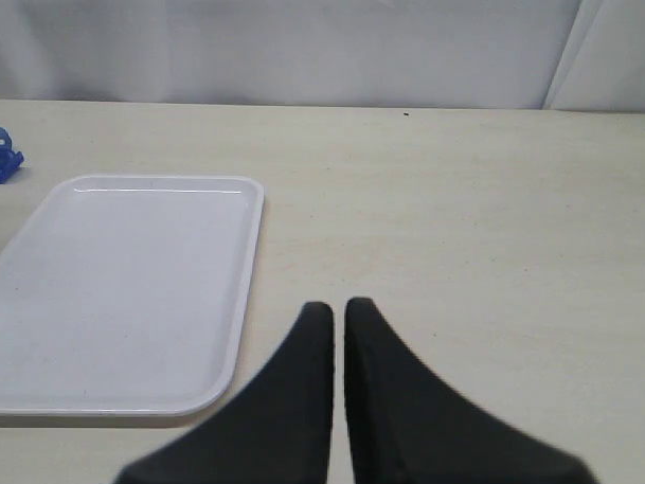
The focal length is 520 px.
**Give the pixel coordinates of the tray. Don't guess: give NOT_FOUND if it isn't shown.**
(x=117, y=302)

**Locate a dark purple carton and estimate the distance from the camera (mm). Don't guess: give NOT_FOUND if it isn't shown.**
NOT_FOUND

